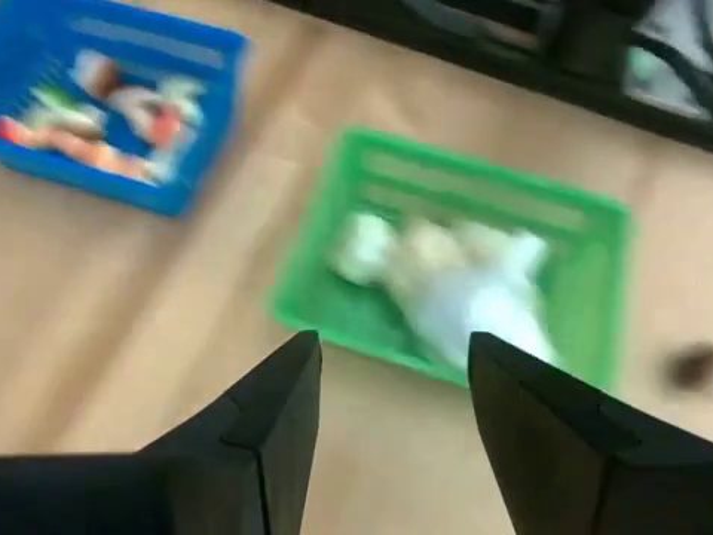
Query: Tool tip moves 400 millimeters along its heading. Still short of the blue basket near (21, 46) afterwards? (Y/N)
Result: N
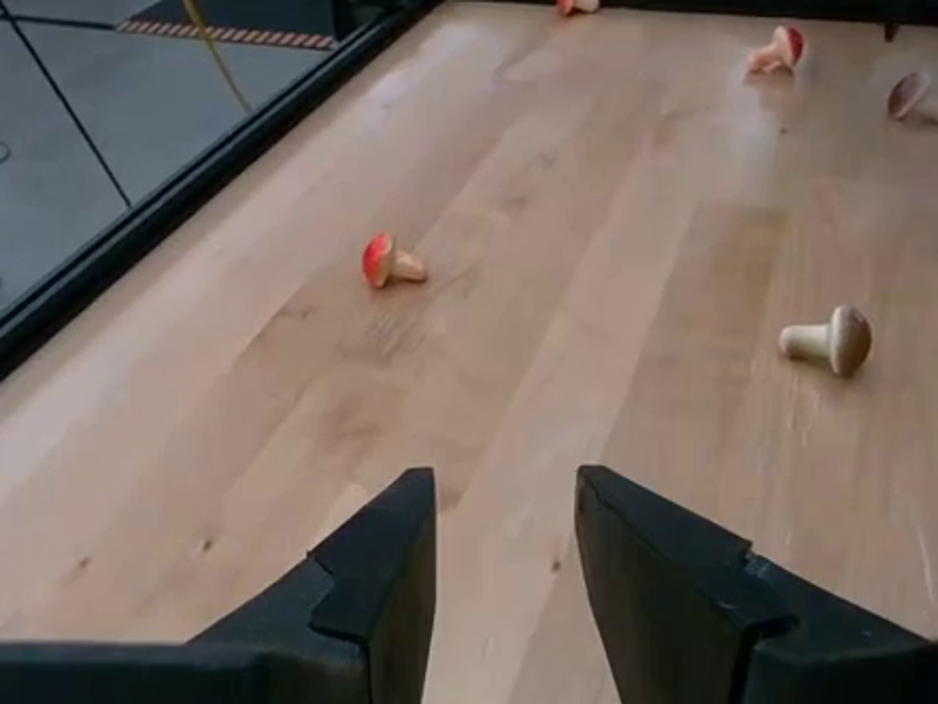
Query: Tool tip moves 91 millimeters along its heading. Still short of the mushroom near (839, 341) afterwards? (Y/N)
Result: Y
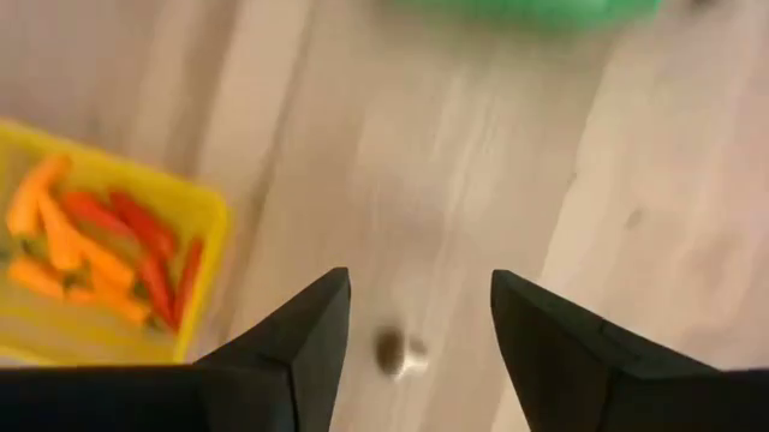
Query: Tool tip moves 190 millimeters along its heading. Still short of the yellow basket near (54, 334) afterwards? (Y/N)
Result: N
